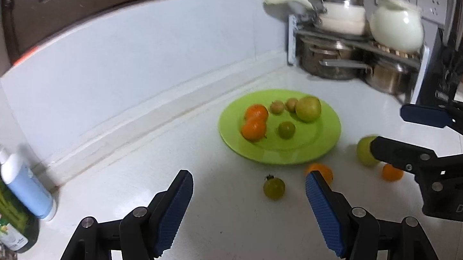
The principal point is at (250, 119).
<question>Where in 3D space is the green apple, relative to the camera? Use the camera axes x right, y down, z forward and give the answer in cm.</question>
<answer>[17.1, 4.3, 25.1]</answer>
